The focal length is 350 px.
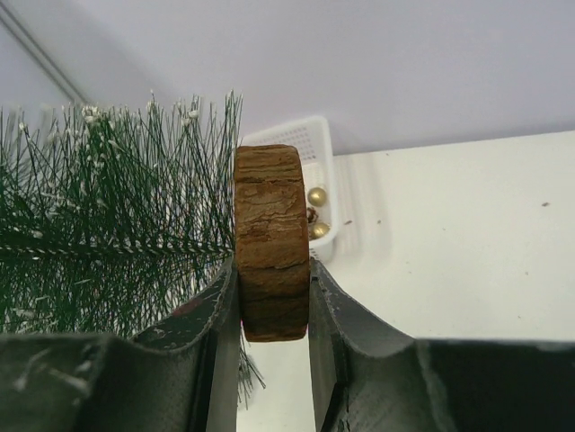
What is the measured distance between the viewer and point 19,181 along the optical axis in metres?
0.16

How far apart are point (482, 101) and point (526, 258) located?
29.8 cm

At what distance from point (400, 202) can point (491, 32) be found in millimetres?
304

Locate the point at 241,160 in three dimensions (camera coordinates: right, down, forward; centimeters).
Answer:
(-1.7, -2.2, 13.4)

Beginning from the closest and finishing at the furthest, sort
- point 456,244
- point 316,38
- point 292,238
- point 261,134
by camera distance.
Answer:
point 292,238 < point 456,244 < point 316,38 < point 261,134

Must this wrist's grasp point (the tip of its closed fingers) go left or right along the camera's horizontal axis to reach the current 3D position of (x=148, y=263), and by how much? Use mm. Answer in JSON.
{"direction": "left", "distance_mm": 62}

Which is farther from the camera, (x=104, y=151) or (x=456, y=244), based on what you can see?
(x=456, y=244)

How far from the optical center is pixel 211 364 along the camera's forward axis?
67 millimetres

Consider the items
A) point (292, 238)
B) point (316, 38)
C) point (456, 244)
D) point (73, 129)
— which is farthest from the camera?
point (316, 38)

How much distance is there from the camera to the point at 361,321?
84mm

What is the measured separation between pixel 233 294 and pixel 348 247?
547 mm

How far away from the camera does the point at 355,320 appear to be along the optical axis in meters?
0.08

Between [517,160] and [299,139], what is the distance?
42.5cm

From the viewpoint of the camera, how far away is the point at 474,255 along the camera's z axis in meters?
0.54

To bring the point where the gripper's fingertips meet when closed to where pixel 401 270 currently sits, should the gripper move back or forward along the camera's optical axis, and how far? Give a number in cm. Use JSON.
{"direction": "forward", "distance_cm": 42.0}

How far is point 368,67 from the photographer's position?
640mm

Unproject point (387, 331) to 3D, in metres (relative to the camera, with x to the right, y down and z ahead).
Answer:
(0.022, 0.025, 0.077)

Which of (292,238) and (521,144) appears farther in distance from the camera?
(521,144)

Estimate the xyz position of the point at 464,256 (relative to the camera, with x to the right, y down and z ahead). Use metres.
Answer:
(0.277, 0.058, 0.547)

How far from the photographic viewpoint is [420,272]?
55.5cm

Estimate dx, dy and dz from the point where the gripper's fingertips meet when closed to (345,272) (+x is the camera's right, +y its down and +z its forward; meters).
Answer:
(0.103, 0.071, 0.455)

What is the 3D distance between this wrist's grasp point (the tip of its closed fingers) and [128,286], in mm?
75

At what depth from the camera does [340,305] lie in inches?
3.72

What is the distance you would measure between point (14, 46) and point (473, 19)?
2.970 ft

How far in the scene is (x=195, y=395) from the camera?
5.8cm

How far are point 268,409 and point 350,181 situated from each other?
1.505 ft

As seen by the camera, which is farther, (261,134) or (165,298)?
(261,134)
